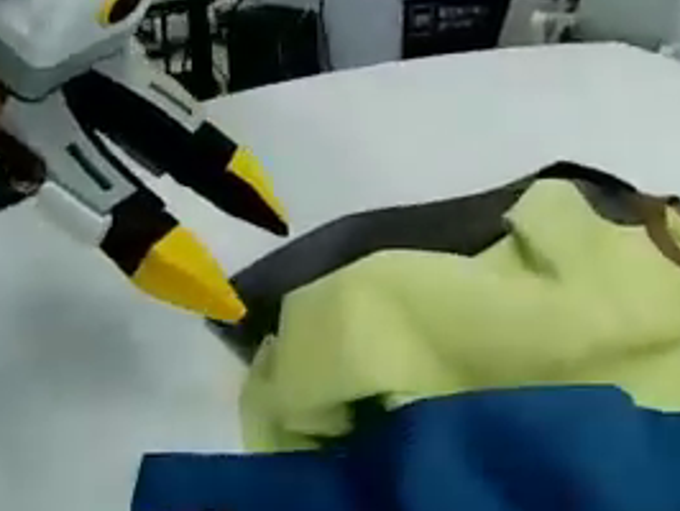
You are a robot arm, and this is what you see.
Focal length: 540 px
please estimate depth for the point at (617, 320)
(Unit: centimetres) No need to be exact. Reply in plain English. Seen from the camera, the point at (617, 320) lies at a depth of 22 cm.
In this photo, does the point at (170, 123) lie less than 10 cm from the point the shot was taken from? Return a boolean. false
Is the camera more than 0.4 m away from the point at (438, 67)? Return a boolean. true
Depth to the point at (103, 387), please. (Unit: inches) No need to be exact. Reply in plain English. The range from the camera to the point at (103, 387) is 9 in.
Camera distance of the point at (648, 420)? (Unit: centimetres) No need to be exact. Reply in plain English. The point at (648, 420) has a depth from the camera of 17 cm.
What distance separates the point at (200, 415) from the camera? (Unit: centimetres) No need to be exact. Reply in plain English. From the lens, the point at (200, 415) is about 22 cm away.
